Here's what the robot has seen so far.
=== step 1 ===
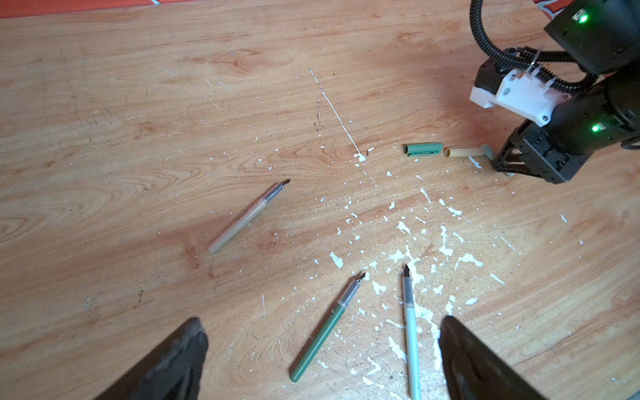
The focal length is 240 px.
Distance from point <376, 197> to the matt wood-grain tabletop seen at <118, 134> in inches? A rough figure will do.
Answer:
14
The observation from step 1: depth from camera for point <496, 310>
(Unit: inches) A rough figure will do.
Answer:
11
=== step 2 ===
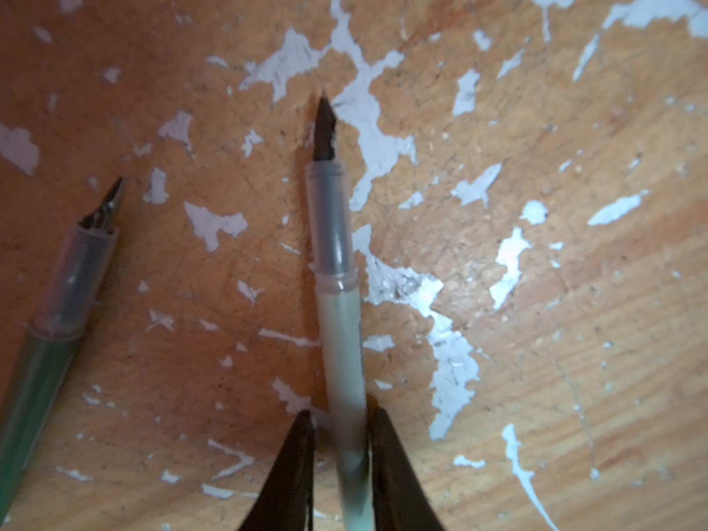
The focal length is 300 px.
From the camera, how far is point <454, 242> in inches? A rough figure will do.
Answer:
3
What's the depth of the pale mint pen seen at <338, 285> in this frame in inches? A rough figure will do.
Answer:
3
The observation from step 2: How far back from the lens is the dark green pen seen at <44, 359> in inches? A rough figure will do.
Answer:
3
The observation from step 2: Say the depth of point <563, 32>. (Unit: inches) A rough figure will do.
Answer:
3
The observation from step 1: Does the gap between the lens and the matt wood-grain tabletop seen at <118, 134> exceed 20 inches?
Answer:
No
